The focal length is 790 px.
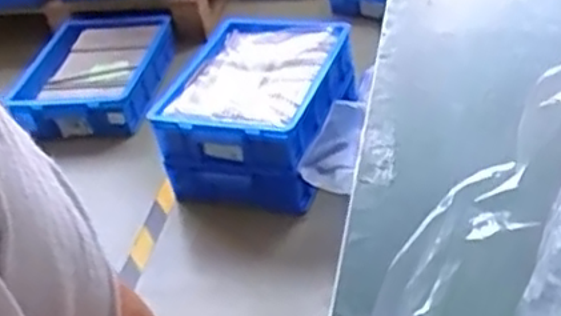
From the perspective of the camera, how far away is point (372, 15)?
2169 mm

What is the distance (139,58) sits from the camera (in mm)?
2019

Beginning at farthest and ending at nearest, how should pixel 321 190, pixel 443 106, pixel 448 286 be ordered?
pixel 321 190, pixel 443 106, pixel 448 286

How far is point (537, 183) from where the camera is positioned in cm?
33.1

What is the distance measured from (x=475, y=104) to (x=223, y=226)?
1.22 meters

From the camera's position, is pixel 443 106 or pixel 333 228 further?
pixel 333 228

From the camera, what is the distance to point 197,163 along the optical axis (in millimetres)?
1598

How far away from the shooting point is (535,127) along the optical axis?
13.25 inches

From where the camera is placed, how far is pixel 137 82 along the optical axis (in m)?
2.02

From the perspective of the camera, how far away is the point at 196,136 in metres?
1.53

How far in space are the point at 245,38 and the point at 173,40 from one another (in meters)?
0.46

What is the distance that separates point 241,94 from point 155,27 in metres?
0.56

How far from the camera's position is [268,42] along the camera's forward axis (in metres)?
1.75

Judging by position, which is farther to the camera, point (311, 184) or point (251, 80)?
point (251, 80)

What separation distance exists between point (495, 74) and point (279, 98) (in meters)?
1.07

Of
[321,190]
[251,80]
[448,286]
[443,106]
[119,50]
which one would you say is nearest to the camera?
[448,286]

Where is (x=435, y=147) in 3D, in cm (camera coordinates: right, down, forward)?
(8.8, -0.6, 44.4)

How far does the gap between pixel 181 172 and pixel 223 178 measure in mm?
110

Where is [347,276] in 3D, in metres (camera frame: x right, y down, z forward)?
(0.032, 0.057, 0.378)

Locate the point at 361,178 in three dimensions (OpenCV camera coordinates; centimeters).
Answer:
(4.6, 1.1, 44.3)

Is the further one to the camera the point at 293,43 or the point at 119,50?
the point at 119,50

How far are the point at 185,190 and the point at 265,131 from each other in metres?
0.30

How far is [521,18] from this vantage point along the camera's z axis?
549 millimetres
